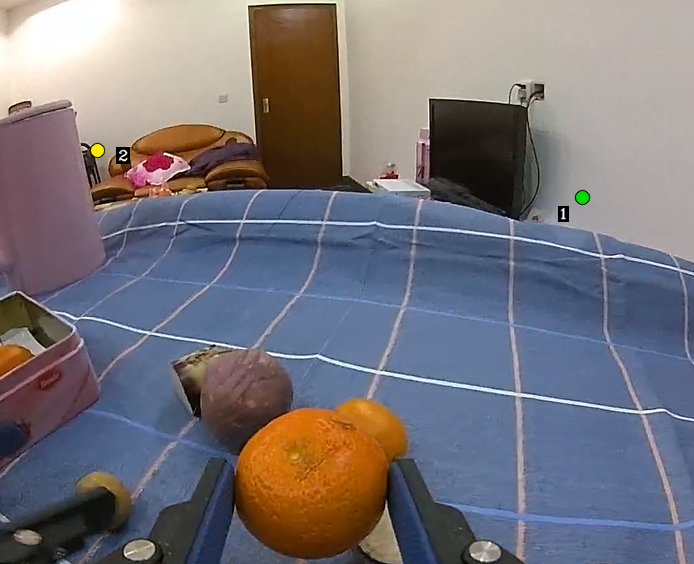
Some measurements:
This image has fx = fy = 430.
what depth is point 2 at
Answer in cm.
370.1 centimetres
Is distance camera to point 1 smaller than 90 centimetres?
no
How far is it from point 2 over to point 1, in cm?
424.4 centimetres
